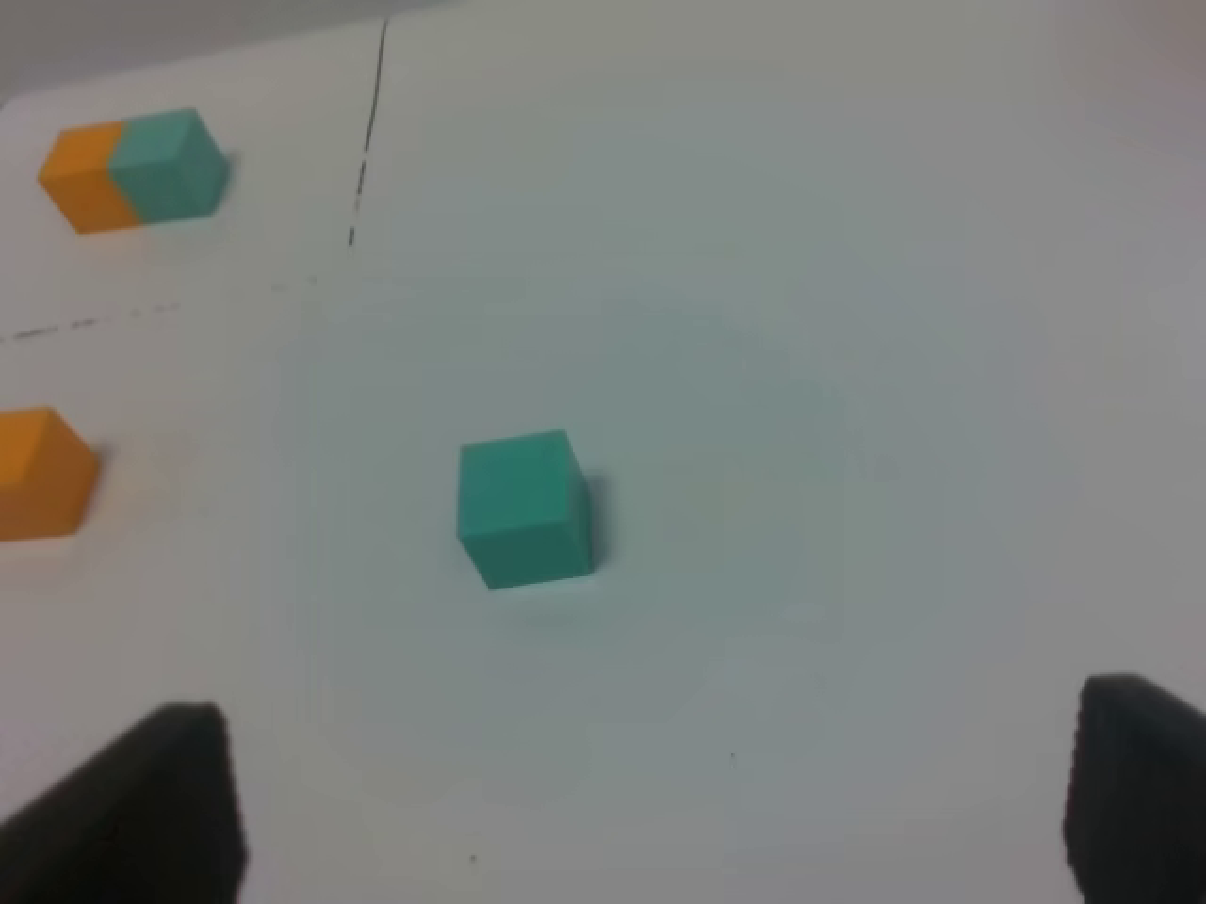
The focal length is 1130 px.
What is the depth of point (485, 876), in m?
0.359
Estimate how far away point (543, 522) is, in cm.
39.6
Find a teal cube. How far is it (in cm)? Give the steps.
Pixel: (524, 511)
Edge pixels: (512, 439), (534, 582)
Apparent span = √((534 - 512)² + (582 - 439)²) = 145 px
Actual span ≈ 5.4 cm
Distance = focal length × actual span / apparent span = 1130 × 5.4 / 145 = 42.1 cm
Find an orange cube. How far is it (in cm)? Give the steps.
Pixel: (38, 473)
Edge pixels: (50, 409), (50, 537)
Apparent span = 537 - 409 = 128 px
Actual span ≈ 5.4 cm
Distance = focal length × actual span / apparent span = 1130 × 5.4 / 128 = 47.7 cm
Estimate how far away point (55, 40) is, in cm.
70.6
